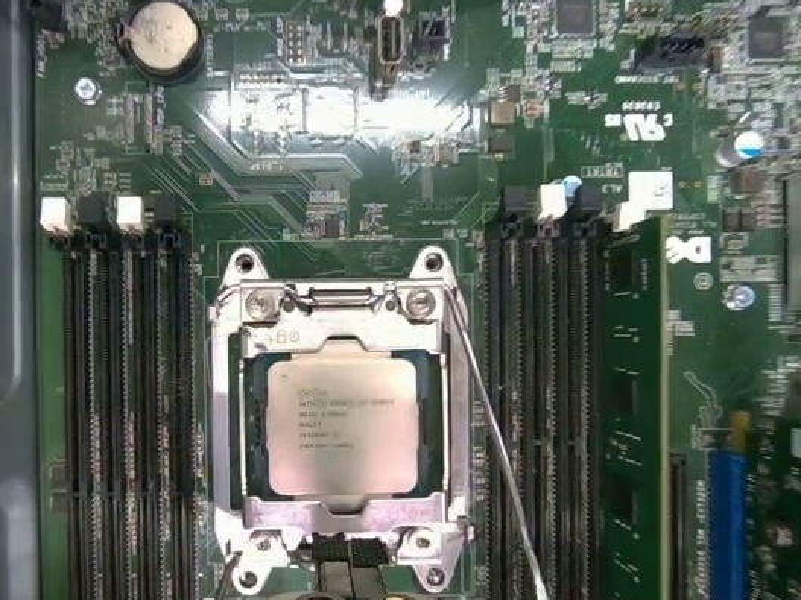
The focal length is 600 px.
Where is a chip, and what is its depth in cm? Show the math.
Pixel: (573, 9)
Edge pixels: (555, 15), (593, 15)
Apparent size = 593 - 555 = 38 px
Actual size ≈ 1.2 cm
Distance from the camera = focal length × actual size / apparent size = 600 × 1.2 / 38 = 18.9 cm
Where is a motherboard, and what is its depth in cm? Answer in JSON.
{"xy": [330, 180], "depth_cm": 18.1}
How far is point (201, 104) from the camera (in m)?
0.181
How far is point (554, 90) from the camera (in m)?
0.181
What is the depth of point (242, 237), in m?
0.181
